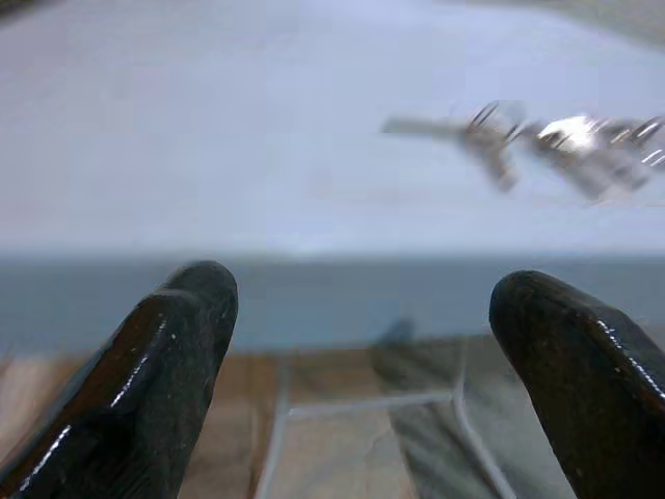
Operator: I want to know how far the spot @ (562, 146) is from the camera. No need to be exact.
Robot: 21 cm
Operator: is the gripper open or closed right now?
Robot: open
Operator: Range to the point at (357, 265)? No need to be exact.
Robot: 13 cm
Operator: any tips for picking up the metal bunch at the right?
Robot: grip it firmly, loose parts may swing
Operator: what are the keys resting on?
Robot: a pale, flat surface
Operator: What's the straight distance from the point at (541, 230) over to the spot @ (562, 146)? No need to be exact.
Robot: 9 cm
